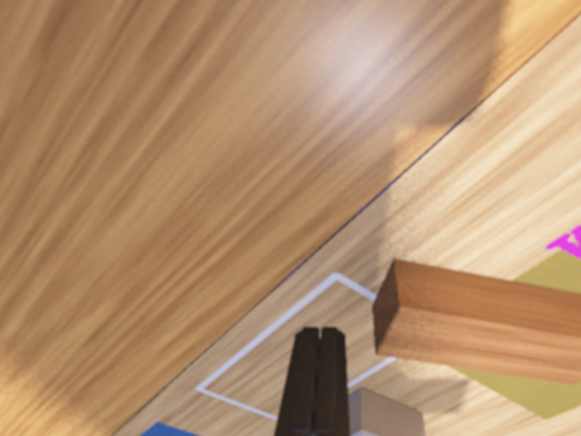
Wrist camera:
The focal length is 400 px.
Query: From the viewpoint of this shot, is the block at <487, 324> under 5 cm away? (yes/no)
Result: No
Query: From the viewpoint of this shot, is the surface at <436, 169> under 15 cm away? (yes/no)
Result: Yes
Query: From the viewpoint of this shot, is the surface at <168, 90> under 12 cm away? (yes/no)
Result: Yes
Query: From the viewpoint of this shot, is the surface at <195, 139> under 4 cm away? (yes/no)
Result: No
